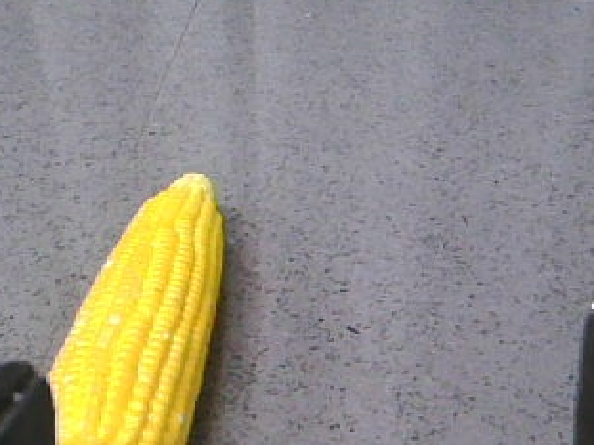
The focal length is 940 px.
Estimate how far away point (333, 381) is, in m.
0.373
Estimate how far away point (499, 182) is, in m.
0.491
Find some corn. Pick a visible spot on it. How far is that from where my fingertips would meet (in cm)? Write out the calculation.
Where the fingertips would meet: pixel (327, 423), depth ≈ 11.7 cm
Corn: pixel (128, 363), depth ≈ 31.4 cm
Forward = object depth - fingertip depth = 31.4 - 11.7 = 19.7 cm
Right of the fingertips ≈ -6.1 cm
Down from the fingertips ≈ 3.4 cm
Distance = √(forward² + right² + down²) = √(19.7² + (-6.1)² + 3.4²) = 20.9 cm
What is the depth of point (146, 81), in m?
0.579
